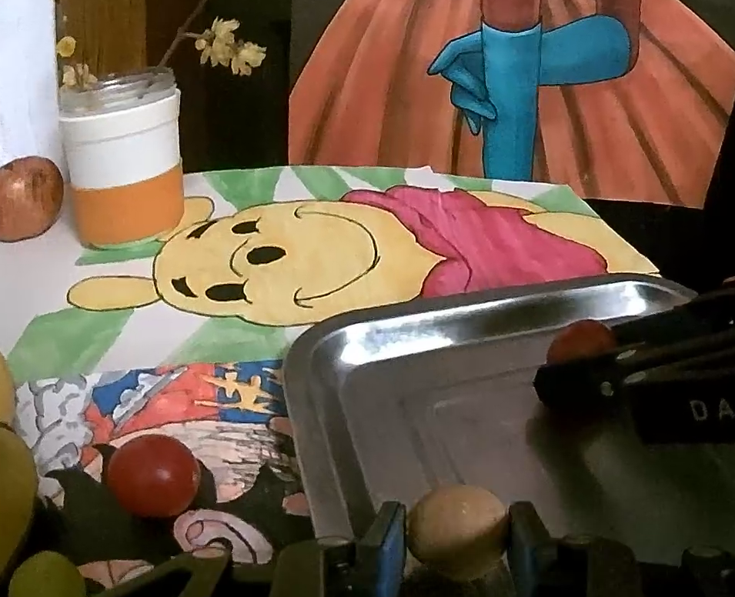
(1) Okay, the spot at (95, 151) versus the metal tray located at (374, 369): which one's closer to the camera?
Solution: metal tray located at (374, 369)
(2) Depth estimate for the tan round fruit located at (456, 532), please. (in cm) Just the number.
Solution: 13.4
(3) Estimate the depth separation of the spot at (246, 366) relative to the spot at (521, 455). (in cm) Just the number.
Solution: 4.6
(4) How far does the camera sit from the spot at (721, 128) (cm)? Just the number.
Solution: 68.2
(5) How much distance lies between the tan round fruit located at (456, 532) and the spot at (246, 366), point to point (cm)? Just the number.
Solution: 13.5
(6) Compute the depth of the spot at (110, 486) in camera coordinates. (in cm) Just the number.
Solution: 17.1
